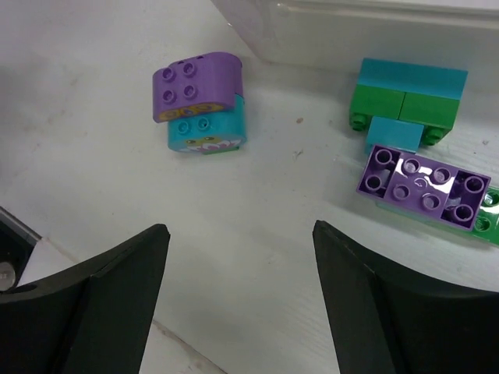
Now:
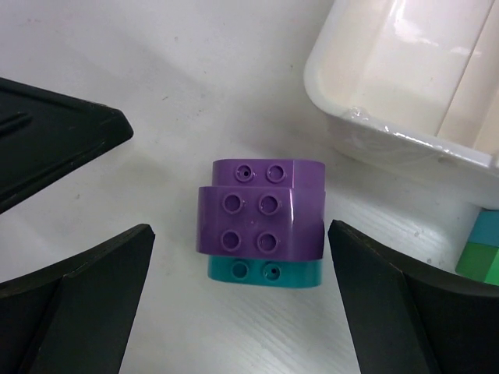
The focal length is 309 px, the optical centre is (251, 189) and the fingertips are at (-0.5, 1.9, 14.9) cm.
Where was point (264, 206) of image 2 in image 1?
[186, 70]
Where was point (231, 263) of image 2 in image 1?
[177, 124]
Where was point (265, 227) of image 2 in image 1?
[187, 82]
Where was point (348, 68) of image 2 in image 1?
out of view
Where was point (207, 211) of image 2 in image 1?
[155, 85]
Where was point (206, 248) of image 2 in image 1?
[156, 108]
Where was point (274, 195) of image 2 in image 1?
[190, 62]
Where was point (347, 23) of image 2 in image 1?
out of view
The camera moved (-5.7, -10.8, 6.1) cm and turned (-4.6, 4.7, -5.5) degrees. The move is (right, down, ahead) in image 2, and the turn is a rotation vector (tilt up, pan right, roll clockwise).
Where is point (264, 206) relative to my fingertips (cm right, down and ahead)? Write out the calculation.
In image 1: (186, 70)
Lens distortion: small
Corrected for the turn = (186, 70) rotated by (4.6, -4.7, 5.5) degrees = (170, 30)
Disparity in y = 30 - 206 = -176 px
Pixels from centre = 30 - 189 = -159 px
Depth = (focal length * move down - pixels from centre * move ahead) / disparity = (309 * (-10.8) - (-159) * 6.1) / (-176) = (-3337.2 - (-969.9)) / (-176) = -2367.3 / (-176) = 13.5 cm
Right of the camera = (x - centre x) * depth / focal length = (264 - 251) * 13.5 / 309 = 0.6 cm
Down from the camera = (y - centre y) * depth / focal length = (206 - 189) * 13.5 / 309 = 0.7 cm
From the fingertips = (right, down, depth) - fingertips = (0.6, 0.7, 13.5) - (-0.5, 1.9, 14.9) = (1.1, -1.2, -1.4) cm
Between the fingers? no
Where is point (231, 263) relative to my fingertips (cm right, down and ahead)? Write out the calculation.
In image 1: (177, 124)
Lens distortion: small
Corrected for the turn = (177, 124) rotated by (4.6, -4.7, 5.5) degrees = (156, 87)
Disparity in y = 87 - 263 = -176 px
Pixels from centre = 87 - 189 = -102 px
Depth = (focal length * move down - pixels from centre * move ahead) / disparity = (309 * (-10.8) - (-102) * 6.1) / (-176) = (-3337.2 - (-622.2)) / (-176) = -2715 / (-176) = 15.4 cm
Right of the camera = (x - centre x) * depth / focal length = (231 - 251) * 15.4 / 309 = -1.0 cm
Down from the camera = (y - centre y) * depth / focal length = (263 - 189) * 15.4 / 309 = 3.7 cm
From the fingertips = (right, down, depth) - fingertips = (-1.0, 3.7, 15.4) - (-0.5, 1.9, 14.9) = (-0.5, 1.8, 0.5) cm
Between the fingers? maybe
